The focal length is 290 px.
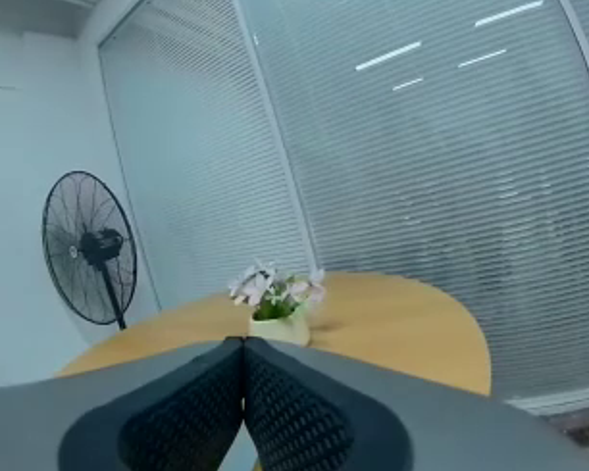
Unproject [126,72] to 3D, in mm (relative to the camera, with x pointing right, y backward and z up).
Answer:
(-968, -1338, 950)

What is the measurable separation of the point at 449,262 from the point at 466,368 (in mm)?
616

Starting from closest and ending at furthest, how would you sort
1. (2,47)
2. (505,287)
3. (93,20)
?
(505,287), (2,47), (93,20)

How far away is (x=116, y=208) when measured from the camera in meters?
1.272

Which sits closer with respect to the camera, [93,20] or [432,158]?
[432,158]

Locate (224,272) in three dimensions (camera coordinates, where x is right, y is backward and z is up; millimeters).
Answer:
(-332, -1364, -180)

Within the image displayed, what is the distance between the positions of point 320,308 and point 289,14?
3.434 ft

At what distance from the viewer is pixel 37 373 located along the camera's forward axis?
43.63 inches

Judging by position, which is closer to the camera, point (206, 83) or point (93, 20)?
point (206, 83)

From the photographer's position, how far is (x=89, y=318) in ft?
3.968

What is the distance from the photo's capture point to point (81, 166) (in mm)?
1461

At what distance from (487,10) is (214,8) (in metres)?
1.091

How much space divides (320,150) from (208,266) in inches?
30.87

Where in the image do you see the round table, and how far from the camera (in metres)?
(395, 316), 0.630 metres

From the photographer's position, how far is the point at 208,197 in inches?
50.90

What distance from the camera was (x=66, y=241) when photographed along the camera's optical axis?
1152 mm

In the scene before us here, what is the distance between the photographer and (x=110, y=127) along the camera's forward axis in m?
1.475

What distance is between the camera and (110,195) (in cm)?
120.9
